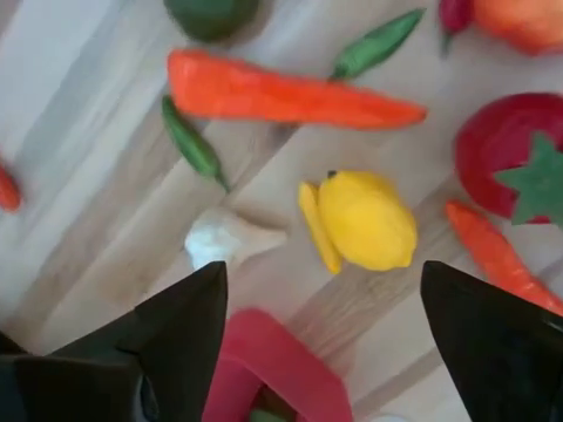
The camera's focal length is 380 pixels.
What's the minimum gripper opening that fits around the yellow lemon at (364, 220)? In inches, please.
Just about 2 in.

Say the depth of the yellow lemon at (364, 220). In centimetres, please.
Around 21 cm.

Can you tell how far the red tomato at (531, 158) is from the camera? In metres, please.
I'd say 0.17 m.

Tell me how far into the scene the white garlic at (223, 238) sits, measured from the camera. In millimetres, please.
Depth: 233 mm.

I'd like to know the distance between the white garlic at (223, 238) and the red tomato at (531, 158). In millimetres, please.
They're about 168 mm apart.

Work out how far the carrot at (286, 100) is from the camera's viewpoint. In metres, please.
Its depth is about 0.21 m.

